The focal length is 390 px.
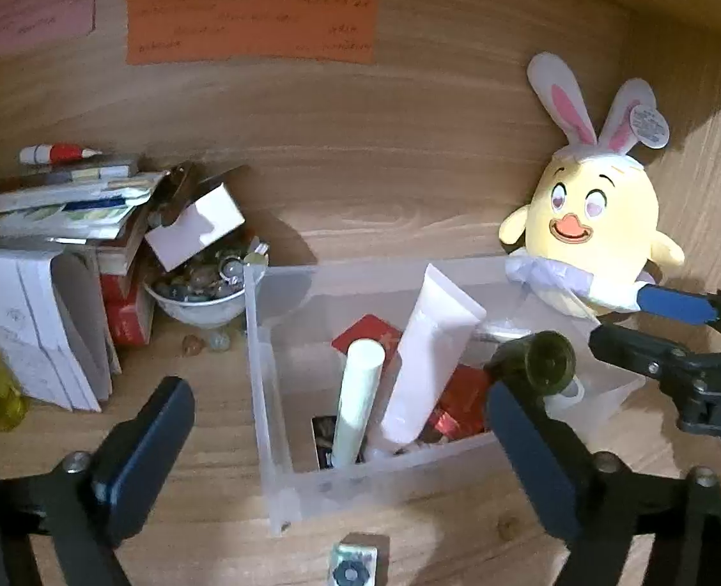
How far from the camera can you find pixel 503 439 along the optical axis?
0.102m

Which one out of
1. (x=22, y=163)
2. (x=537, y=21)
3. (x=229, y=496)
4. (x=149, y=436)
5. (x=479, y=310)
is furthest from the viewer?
(x=537, y=21)

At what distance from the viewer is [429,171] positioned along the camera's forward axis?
0.385 m

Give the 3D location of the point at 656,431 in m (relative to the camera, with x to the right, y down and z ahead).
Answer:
(0.278, 0.132, 0.273)

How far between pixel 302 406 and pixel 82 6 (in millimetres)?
367

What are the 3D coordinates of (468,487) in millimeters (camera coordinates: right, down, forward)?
(74, 132, 236)

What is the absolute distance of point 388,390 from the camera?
0.200 m

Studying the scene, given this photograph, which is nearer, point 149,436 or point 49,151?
point 149,436

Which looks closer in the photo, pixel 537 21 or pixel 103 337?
pixel 103 337

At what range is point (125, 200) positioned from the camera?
8.36 inches

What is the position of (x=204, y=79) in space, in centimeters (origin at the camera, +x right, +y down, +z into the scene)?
(-12.6, -17.4, 26.9)

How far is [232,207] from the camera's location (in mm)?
275

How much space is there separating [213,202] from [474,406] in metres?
0.233

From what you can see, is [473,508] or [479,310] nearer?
[479,310]

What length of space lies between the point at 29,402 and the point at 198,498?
167 millimetres

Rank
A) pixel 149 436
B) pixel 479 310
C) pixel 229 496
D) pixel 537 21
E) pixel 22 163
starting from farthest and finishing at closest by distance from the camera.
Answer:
pixel 537 21 → pixel 22 163 → pixel 229 496 → pixel 479 310 → pixel 149 436

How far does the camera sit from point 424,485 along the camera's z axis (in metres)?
0.213

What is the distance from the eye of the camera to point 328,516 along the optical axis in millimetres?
212

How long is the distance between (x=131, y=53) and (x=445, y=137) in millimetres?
302

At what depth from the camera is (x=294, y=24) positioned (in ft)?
0.861

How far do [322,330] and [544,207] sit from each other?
0.858 ft

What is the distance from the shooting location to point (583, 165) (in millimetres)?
330

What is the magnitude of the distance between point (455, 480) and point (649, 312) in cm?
17.0
